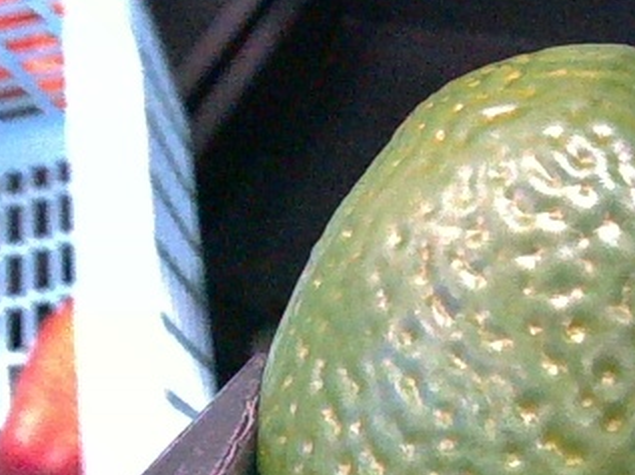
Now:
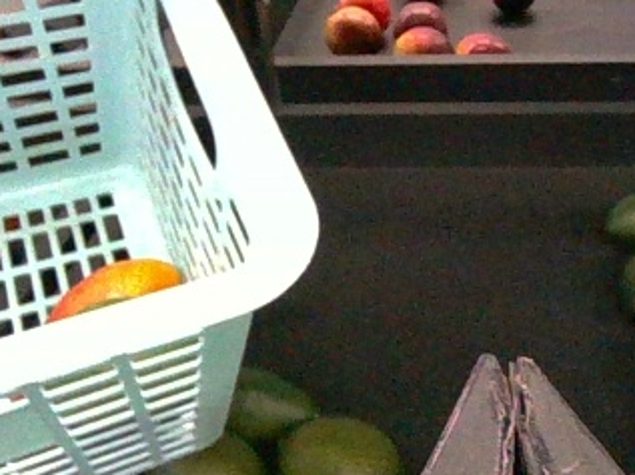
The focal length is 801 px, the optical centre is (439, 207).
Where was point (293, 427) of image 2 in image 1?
hidden
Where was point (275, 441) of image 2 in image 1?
hidden
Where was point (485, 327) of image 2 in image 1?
hidden
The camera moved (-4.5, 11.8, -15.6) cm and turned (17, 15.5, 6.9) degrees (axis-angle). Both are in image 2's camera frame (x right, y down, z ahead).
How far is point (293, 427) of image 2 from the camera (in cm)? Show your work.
In image 1: hidden, so can't triangulate
Depth by eye ~ 56.4 cm
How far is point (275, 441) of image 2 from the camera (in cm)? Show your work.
In image 1: hidden, so can't triangulate
Depth by eye ~ 56.2 cm
